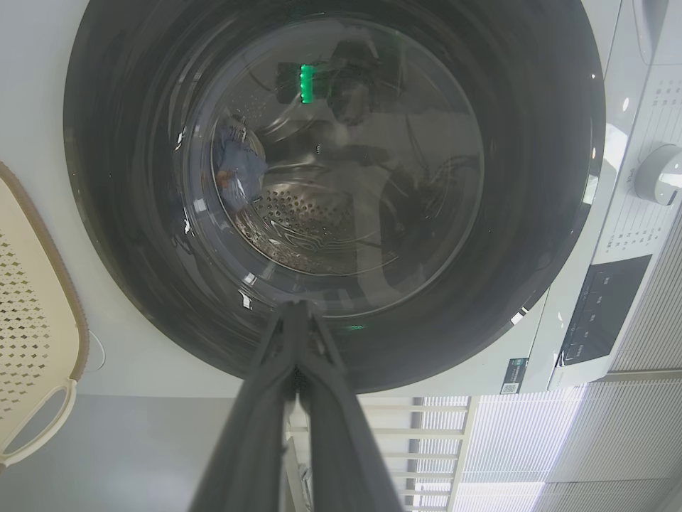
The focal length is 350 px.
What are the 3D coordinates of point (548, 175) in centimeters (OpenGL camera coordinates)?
(17.5, 6.8, -30.5)

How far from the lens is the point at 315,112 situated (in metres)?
0.327

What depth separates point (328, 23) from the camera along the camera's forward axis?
0.275 metres

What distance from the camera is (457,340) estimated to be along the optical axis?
1.254ft

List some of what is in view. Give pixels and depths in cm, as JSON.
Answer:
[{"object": "door", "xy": [136, 299], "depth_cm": 34.3}]

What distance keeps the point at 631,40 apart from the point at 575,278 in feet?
0.744

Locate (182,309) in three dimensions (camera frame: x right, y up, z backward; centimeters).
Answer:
(-16.8, -5.7, -35.3)

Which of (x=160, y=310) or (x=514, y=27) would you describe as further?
(x=160, y=310)

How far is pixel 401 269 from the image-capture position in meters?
0.388

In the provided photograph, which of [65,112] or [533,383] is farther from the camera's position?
[533,383]

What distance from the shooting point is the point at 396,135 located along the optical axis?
0.338 m

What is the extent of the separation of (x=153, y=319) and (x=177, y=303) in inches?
1.45

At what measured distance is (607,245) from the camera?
1.234 feet

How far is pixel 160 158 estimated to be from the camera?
0.300 metres

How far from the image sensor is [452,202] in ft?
1.165

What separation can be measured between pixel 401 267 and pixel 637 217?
0.780 feet

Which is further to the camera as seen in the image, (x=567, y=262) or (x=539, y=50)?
(x=567, y=262)

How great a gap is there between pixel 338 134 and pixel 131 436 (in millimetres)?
729
